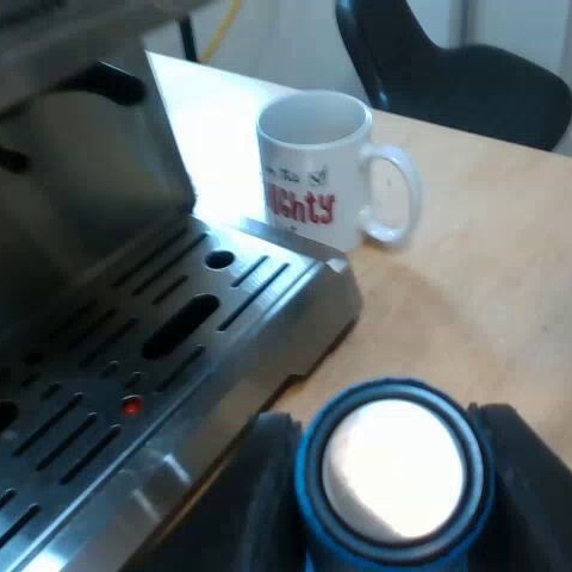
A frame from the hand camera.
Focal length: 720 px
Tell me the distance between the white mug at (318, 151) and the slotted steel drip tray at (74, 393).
Around 211 millimetres.
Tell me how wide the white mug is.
Around 102 millimetres.
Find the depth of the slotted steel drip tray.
Around 363 millimetres.
